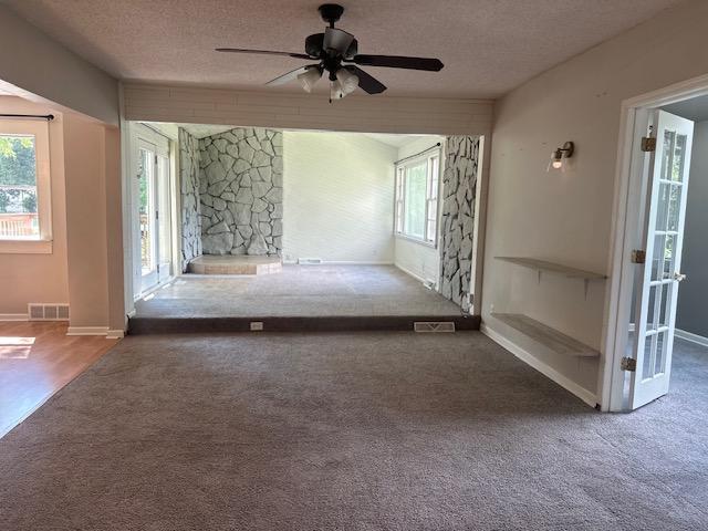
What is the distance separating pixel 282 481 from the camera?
2.36 meters

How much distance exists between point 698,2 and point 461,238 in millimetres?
3527

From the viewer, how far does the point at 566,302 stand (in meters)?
3.69

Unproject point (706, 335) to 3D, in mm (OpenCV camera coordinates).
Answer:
(3498, 697, 4824)

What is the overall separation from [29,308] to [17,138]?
1828 mm

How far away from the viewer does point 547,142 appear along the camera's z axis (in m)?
4.00

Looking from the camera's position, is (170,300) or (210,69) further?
(170,300)

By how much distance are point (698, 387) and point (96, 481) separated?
4.08 meters

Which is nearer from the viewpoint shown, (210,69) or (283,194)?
(210,69)

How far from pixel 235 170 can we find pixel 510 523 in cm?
793

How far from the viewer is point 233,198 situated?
8.96m

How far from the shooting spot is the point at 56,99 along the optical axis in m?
3.44

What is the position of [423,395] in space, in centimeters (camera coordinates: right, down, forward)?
(49, 93, 346)

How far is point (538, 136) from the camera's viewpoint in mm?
4156

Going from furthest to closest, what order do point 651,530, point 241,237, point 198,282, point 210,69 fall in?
point 241,237
point 198,282
point 210,69
point 651,530

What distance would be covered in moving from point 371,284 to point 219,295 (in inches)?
89.3

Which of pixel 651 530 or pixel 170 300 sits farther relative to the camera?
pixel 170 300

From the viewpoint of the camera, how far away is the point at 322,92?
4.79 meters

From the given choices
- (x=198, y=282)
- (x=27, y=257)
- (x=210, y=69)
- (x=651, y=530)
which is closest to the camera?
(x=651, y=530)

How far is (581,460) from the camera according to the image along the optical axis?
261cm

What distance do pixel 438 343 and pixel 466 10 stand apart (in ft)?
9.85

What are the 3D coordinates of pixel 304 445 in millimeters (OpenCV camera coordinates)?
(-276, 1007, 2721)

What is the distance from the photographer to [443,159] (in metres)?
6.73
